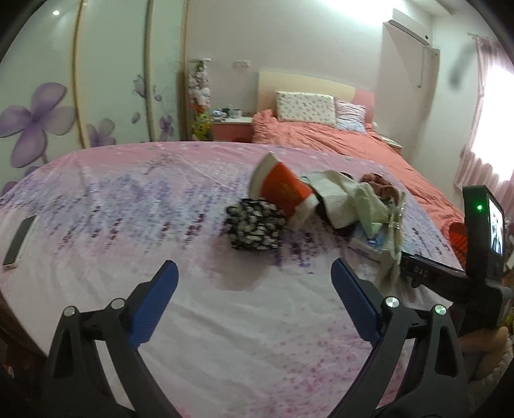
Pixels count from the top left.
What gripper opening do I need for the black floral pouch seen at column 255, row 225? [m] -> 0.069 meters
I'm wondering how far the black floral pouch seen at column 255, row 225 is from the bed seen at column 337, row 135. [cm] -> 180.3 centimeters
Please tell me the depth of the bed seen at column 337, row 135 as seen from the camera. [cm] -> 166.0 centimeters
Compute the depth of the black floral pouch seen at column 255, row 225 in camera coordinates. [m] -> 0.201 meters
